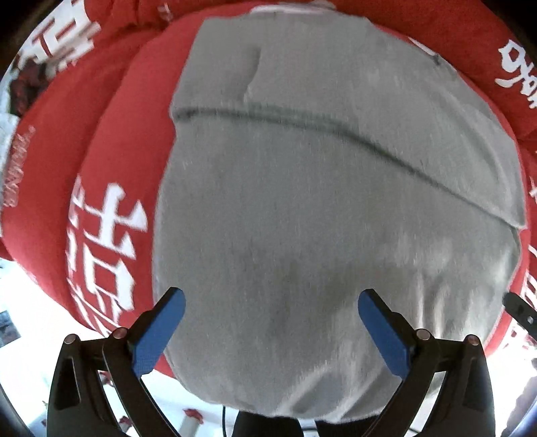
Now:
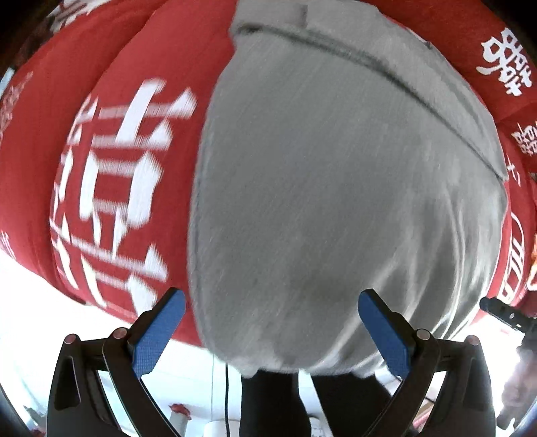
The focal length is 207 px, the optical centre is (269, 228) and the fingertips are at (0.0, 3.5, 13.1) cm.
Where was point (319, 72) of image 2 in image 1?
[269, 148]
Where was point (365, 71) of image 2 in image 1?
[328, 138]
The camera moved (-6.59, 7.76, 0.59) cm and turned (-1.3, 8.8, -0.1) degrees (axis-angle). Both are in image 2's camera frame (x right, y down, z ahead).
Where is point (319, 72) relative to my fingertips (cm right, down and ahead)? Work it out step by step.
Match in image 1: (269, 148)
Lens distortion: too large to triangulate
Depth by eye ≈ 13.1 cm
Right of the camera ≈ 4.1 cm
Down from the camera ≈ -12.9 cm
Offset = (right, down, depth) - fingertips = (4.1, -12.9, 13.1) - (0.0, 3.5, 13.1) = (4.1, -16.4, 0.0) cm
Would closing now pinch that exact spot? no
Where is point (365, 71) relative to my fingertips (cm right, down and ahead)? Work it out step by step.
Match in image 1: (328, 138)
Lens distortion: too large to triangulate
Depth by eye ≈ 13.8 cm
Right of the camera ≈ 9.2 cm
Down from the camera ≈ -14.9 cm
Offset = (right, down, depth) - fingertips = (9.2, -14.9, 13.8) - (0.0, 3.5, 13.1) = (9.2, -18.4, 0.7) cm
Would closing now pinch that exact spot? no
